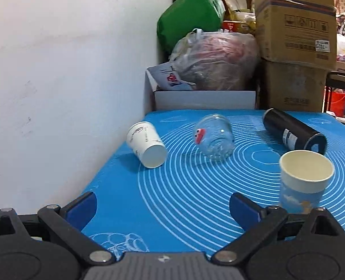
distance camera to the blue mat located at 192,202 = 30.3 centimeters
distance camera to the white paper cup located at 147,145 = 37.6 centimeters
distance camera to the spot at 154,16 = 83.0 centimeters
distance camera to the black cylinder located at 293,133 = 38.3 centimeters
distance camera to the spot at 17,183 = 21.8 centimeters
